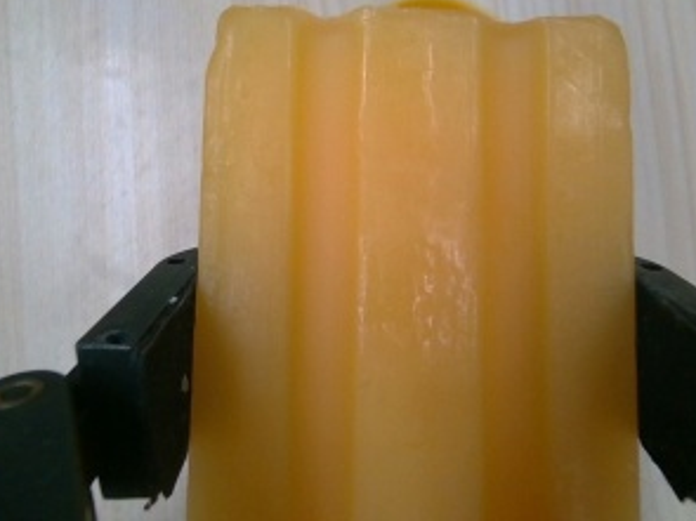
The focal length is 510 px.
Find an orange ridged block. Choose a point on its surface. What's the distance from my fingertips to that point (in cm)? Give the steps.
Where the fingertips would meet: pixel (393, 267), depth ~ 11.2 cm
Orange ridged block: pixel (414, 338), depth ~ 7.5 cm
Forward = object depth - fingertip depth = 7.5 - 11.2 = -3.7 cm
Right of the fingertips ~ 0.0 cm
Down from the fingertips ~ 0.8 cm
Total distance = sqrt(forward**2 + right**2 + down**2) = sqrt((-3.7)**2 + 0.0**2 + 0.8**2) = 3.8 cm
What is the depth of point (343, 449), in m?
0.074
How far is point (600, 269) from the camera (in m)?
0.078
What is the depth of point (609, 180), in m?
0.078
